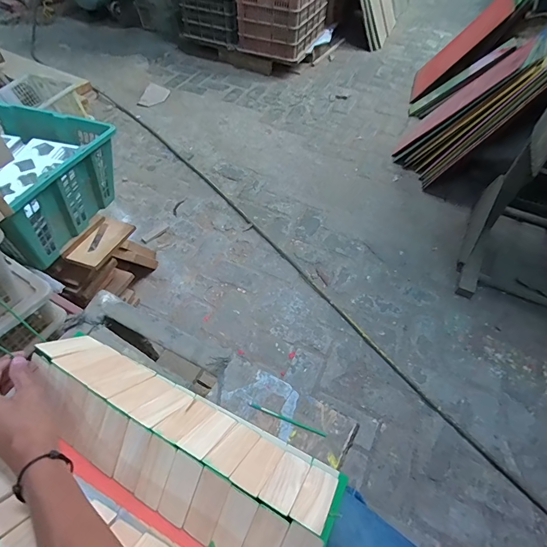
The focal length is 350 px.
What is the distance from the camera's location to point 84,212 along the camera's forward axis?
36.55 inches

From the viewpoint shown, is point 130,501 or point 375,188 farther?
point 375,188

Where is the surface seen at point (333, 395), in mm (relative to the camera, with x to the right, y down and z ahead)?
(183, 374, 1079)

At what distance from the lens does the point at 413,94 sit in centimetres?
227.2

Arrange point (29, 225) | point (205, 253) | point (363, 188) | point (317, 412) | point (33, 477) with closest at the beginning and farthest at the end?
point (33, 477), point (317, 412), point (29, 225), point (205, 253), point (363, 188)

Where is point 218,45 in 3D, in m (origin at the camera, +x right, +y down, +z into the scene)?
(-0.371, -1.550, 2.395)

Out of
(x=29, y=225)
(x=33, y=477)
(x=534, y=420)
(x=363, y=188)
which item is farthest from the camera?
(x=363, y=188)

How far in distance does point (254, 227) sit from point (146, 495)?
3.946 feet

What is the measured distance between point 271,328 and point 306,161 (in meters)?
0.975

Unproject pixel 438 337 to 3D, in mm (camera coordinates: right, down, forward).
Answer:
(565, 219, 1204)

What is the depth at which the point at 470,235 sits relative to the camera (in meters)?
1.403

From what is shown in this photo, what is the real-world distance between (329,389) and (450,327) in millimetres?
500

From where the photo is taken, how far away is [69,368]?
0.407 meters

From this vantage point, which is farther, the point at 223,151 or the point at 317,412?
the point at 223,151

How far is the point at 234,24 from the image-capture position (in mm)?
2253

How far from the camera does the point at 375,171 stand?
1.775 meters

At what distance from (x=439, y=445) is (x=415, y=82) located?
7.134 ft

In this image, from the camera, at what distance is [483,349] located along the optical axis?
3.887 ft

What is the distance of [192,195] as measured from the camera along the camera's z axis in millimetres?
1604

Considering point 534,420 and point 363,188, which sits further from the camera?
point 363,188

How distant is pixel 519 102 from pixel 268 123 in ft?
3.927

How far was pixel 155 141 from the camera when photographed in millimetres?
1855

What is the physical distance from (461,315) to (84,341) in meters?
1.221
